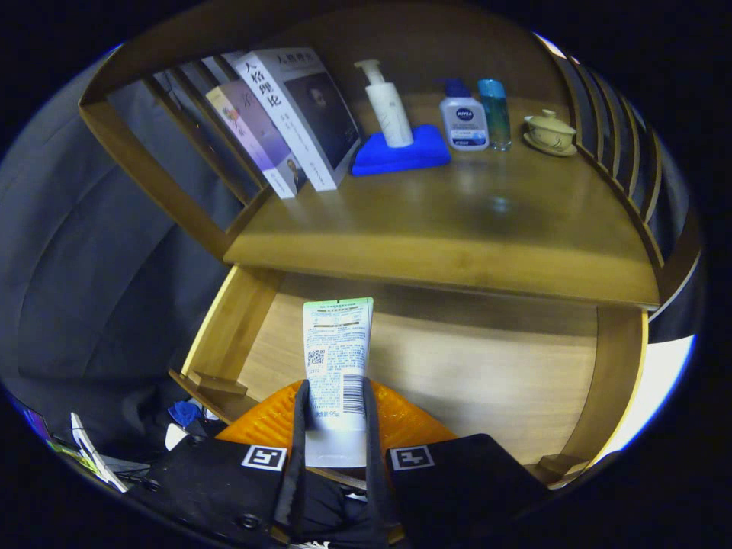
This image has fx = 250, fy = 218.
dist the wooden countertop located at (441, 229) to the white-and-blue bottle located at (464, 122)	0.189 m.
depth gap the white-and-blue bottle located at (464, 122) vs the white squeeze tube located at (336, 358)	0.114 m.
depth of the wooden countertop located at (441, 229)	0.229 m.
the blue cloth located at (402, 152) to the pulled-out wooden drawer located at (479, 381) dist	0.335 m.
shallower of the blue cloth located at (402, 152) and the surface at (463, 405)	The surface at (463, 405).
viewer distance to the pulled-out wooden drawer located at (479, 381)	0.235 m.
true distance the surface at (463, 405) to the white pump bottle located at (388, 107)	0.432 m.
